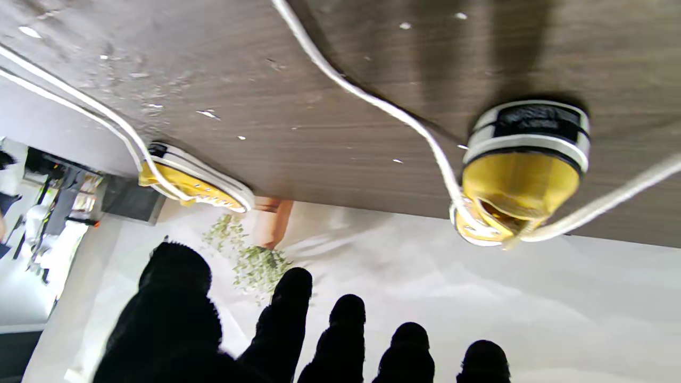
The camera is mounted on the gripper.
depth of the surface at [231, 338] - 22in.
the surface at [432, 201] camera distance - 15in.
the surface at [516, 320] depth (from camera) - 15in.
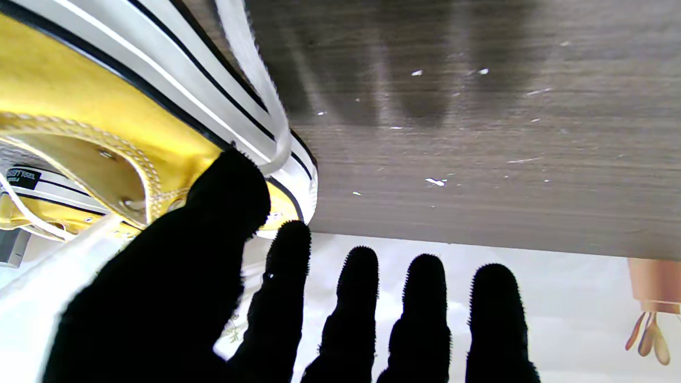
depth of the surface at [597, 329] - 15in.
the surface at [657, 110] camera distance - 5in.
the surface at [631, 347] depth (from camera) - 15in.
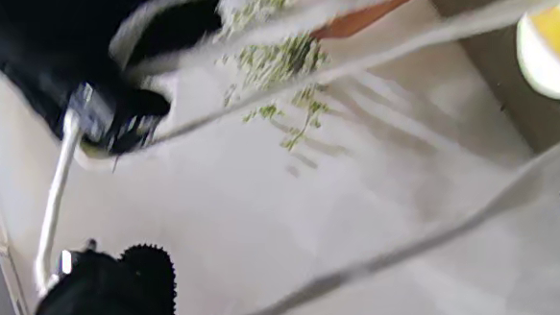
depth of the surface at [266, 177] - 22in.
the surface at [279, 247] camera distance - 21in.
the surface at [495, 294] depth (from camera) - 18in.
